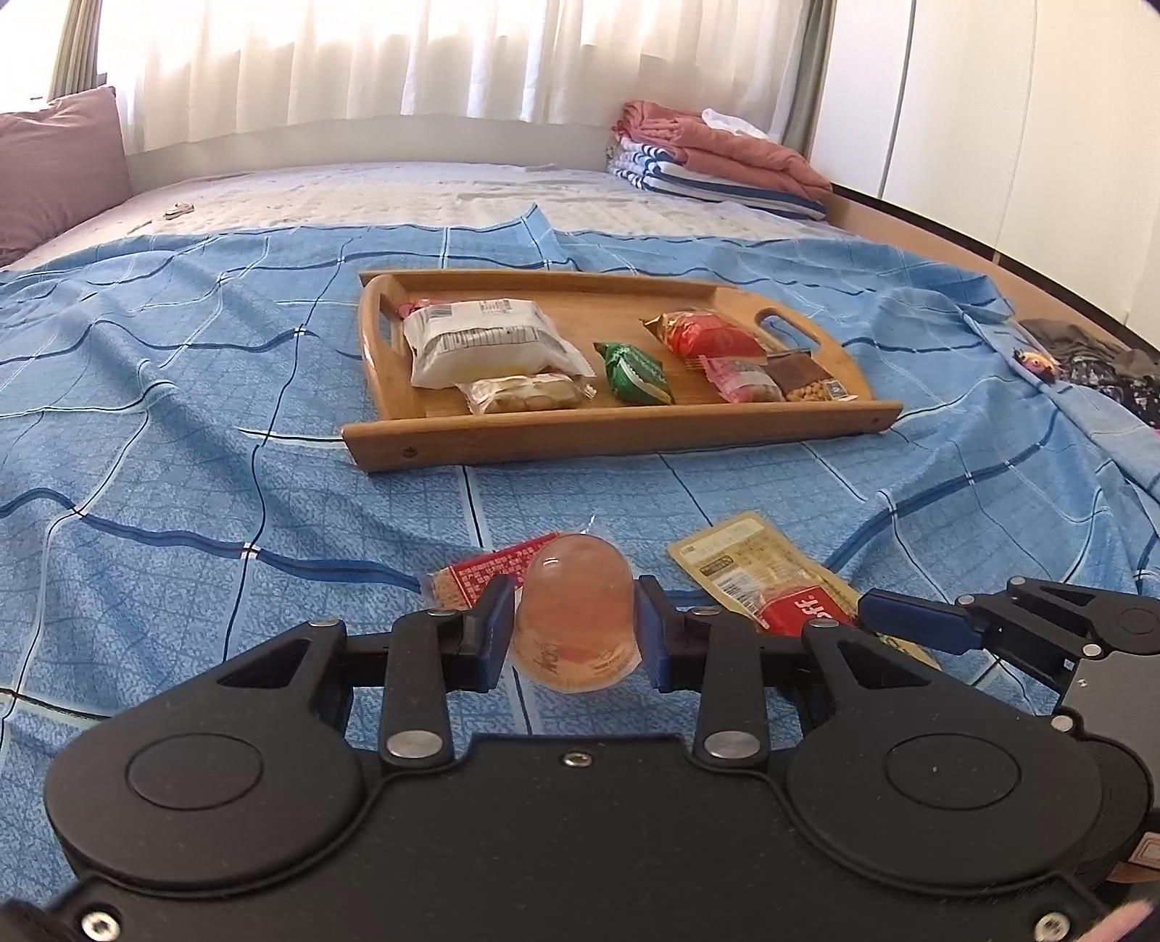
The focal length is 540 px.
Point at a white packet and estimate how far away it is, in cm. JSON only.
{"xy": [461, 341], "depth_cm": 30.0}
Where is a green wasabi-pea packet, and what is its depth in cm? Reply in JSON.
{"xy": [634, 374], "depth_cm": 30.7}
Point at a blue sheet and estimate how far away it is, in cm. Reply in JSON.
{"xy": [187, 508], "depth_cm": 19.9}
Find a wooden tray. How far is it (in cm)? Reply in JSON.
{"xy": [425, 427], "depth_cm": 24.2}
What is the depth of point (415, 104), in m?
1.23
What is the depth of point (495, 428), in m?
0.25
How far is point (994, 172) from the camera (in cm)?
81.4
